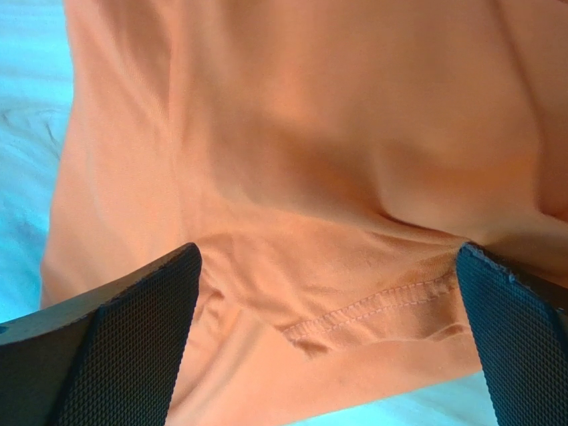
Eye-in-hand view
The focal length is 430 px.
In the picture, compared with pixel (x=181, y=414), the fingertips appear higher.
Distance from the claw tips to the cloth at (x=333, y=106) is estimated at 4.7 centimeters.
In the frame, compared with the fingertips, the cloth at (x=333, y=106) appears higher.
